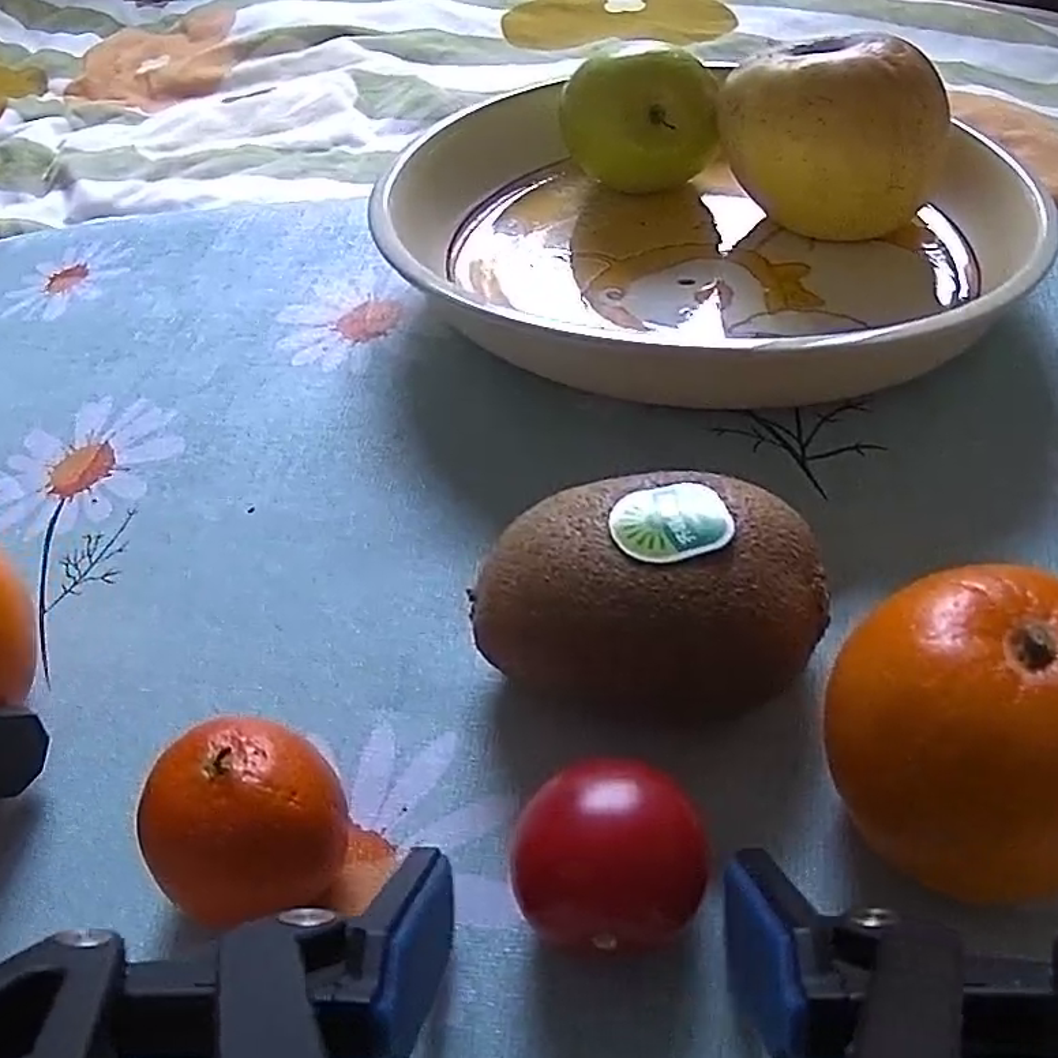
Imagine a barrier running down the right edge of the frame. Which would be nearer to it sideways, the green apple near column 638, row 109 or the yellow apple near column 836, row 134?
Options: the green apple | the yellow apple
-> the yellow apple
First claim: the red tomato near column 608, row 860 is not nearer the camera than the green apple near column 638, row 109. Second claim: the green apple near column 638, row 109 is not nearer the camera than the red tomato near column 608, row 860. Which is mistaken, the first claim or the second claim?
Options: the first claim | the second claim
-> the first claim
If each were laid down on its own shelf, which would need the shorter shelf, the red tomato near column 608, row 860 or the yellow apple near column 836, row 134?
Options: the yellow apple | the red tomato
-> the red tomato
If the green apple near column 638, row 109 and the yellow apple near column 836, row 134 were packed into a tray keeping their left-to-right order from the photo, which end would the green apple near column 638, row 109 go in, right or left?
Options: left | right
-> left
After a quarter turn to the right, which edge would the kiwi be closer to, the bottom or top?
Options: top | bottom
-> bottom
If the green apple near column 638, row 109 were perfectly sharp in this shot, would any blur on the kiwi come from it being in front of the focus or behind the focus?
Options: in front of the focus | behind the focus
-> in front of the focus
